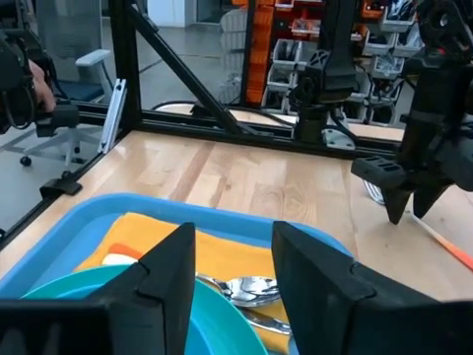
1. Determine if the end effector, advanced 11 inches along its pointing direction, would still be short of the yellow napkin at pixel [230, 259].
No
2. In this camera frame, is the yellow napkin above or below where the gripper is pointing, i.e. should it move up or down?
down
